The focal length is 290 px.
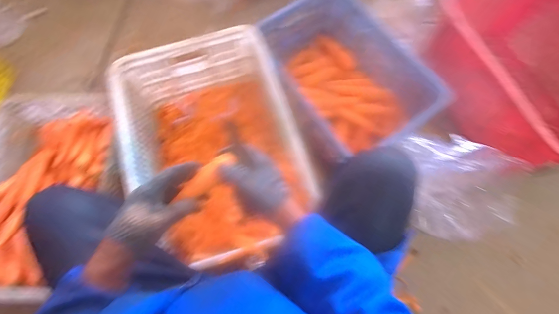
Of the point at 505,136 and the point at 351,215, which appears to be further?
the point at 505,136

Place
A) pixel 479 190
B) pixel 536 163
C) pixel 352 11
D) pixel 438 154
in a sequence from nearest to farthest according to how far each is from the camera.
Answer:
1. pixel 438 154
2. pixel 536 163
3. pixel 479 190
4. pixel 352 11

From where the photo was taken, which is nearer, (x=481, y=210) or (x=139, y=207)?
(x=139, y=207)

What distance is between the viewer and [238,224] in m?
0.743

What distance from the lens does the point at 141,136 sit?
0.839 m

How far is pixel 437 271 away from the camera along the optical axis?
94.2 cm

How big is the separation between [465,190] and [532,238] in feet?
1.087

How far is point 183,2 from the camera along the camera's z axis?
4.055 feet

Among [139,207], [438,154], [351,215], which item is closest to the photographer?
[139,207]

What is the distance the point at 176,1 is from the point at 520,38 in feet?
4.411

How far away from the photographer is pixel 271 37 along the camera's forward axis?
93.8 centimetres

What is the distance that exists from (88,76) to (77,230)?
915 millimetres

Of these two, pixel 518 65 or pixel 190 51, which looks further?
pixel 518 65

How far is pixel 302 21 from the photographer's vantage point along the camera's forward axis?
978mm

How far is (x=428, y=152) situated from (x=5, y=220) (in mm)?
1113

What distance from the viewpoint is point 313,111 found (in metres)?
0.869

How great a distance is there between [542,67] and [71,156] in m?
1.574

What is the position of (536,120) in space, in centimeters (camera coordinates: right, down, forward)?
(66.5, -9.5, 75.2)

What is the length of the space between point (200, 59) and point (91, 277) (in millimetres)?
682

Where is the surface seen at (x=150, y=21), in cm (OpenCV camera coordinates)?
(-54.7, -57.5, 123.3)

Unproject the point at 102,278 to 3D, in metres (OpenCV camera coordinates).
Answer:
(-0.236, 0.162, 0.386)

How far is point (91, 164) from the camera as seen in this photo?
78.0 cm

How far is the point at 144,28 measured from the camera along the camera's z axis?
123.2cm
